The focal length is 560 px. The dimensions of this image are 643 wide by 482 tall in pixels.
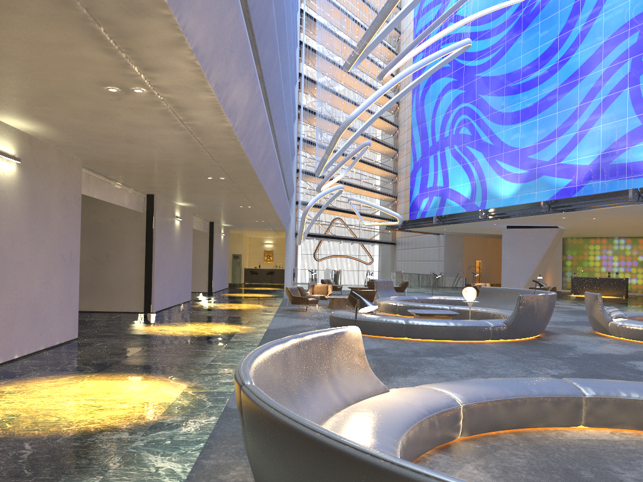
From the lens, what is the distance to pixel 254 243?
43.7 m

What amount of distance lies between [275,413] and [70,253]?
30.6 feet

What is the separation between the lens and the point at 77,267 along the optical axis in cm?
1057

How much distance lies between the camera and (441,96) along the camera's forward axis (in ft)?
126

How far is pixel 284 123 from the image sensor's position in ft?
65.7

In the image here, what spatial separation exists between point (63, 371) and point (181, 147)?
406cm

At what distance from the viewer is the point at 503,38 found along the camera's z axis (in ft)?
105

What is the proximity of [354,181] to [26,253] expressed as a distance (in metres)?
45.7

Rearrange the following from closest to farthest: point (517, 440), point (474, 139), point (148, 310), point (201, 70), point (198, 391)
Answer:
point (517, 440), point (201, 70), point (198, 391), point (148, 310), point (474, 139)

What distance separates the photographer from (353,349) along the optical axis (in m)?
4.89

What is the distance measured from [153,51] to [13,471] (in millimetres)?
3666

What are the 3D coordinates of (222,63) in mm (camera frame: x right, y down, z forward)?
(-1080, -2151, 6076)

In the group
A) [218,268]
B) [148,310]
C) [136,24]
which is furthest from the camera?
[218,268]

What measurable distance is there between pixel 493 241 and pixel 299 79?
2276 cm

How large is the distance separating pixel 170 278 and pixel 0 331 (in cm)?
1013

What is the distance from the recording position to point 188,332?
1201 cm

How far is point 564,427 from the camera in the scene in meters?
5.29

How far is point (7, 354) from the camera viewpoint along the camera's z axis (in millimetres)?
8108

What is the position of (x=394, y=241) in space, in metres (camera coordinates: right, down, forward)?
(8.03, -2.05, 61.07)

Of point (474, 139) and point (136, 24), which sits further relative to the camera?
point (474, 139)

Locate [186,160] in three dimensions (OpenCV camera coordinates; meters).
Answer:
(-2.58, -1.90, 10.60)

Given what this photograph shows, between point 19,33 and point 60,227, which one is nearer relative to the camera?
point 19,33
